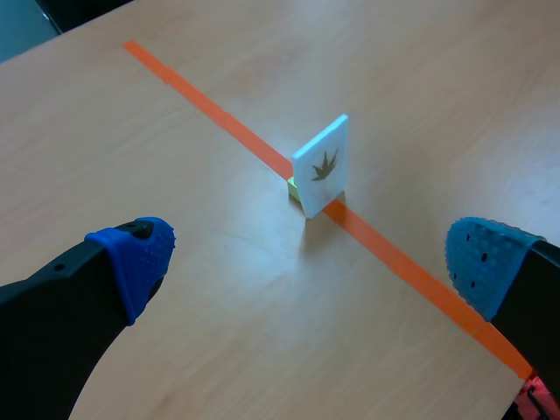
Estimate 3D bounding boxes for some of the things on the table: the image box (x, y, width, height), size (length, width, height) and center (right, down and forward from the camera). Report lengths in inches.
1. white square tile: [292, 115, 56, 104]; [2.2, 0.7, 3.2]; [1.4, -1.1, 11.3] in

